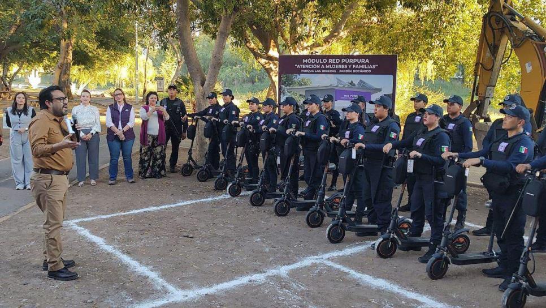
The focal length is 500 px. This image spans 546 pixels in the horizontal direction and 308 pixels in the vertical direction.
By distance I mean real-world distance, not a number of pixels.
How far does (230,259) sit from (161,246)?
1.12 m

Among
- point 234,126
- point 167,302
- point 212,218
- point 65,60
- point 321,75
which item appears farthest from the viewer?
point 65,60

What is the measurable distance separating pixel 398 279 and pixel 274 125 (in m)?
4.31

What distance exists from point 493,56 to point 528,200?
23.5 feet

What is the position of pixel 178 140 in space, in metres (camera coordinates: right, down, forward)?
(-2.34, -0.33, 12.33)

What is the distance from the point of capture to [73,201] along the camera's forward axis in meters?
9.39

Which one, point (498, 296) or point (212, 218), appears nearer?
point (498, 296)

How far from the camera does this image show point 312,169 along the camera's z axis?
9.14 metres

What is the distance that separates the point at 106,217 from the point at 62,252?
2.00m

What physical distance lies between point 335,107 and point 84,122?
585cm

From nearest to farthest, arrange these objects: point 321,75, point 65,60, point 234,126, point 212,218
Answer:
point 212,218
point 234,126
point 321,75
point 65,60

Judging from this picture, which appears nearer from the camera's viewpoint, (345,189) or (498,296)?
(498,296)

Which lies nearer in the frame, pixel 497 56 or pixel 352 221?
pixel 352 221

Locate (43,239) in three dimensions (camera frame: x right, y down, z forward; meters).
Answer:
(-3.28, 1.21, 7.11)

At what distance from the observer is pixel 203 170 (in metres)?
11.4

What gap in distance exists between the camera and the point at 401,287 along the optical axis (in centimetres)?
568

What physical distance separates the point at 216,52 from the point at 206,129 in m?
2.83

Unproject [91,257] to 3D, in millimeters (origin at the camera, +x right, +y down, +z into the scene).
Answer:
(-2334, 1336, 6422)

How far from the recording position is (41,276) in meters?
5.80

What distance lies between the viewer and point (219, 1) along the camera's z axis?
35.9 ft

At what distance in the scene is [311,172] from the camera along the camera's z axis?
9227 millimetres

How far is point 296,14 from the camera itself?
1847 cm

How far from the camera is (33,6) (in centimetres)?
1143
